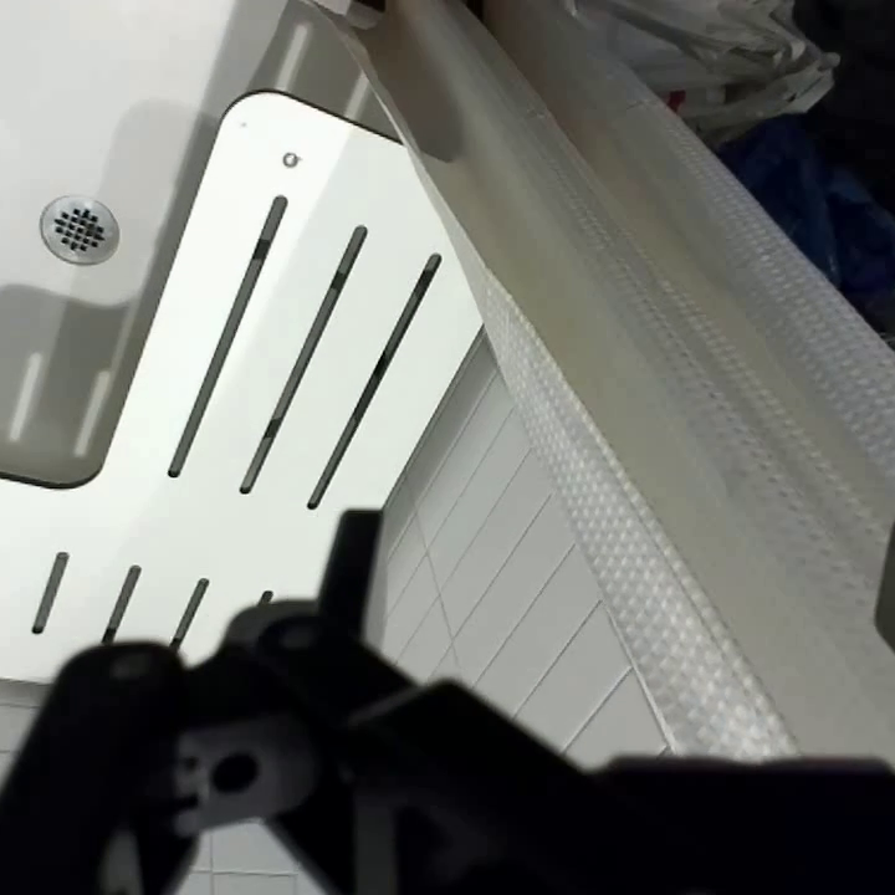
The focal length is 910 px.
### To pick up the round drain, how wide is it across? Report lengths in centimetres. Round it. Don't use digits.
Eleven centimetres.

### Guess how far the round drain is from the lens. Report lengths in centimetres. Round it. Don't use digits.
One hundred forty centimetres.

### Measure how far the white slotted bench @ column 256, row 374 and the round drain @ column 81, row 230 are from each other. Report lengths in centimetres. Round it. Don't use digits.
Fifty-five centimetres.

